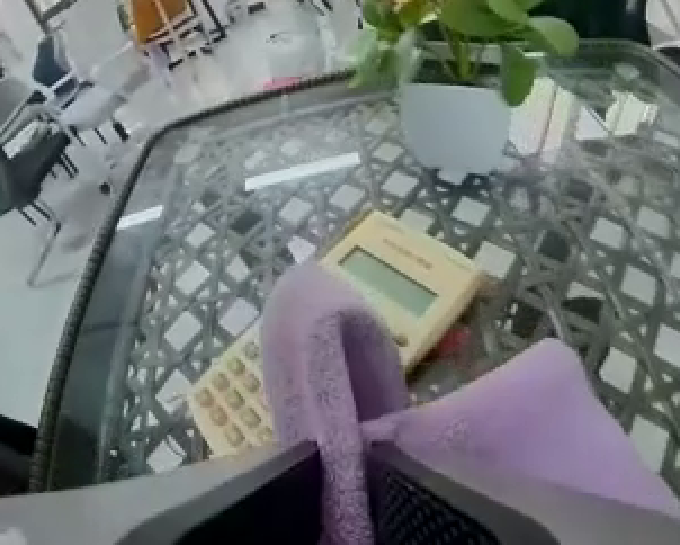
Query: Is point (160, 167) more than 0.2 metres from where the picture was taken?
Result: Yes.
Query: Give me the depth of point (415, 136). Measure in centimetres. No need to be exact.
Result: The camera is 21 centimetres from point (415, 136).
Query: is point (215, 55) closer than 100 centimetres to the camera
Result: No.
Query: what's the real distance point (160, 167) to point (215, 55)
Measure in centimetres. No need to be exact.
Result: Roughly 318 centimetres.
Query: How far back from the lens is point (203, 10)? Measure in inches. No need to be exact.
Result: It's 103 inches away.
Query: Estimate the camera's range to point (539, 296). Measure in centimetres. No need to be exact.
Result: 17 centimetres.
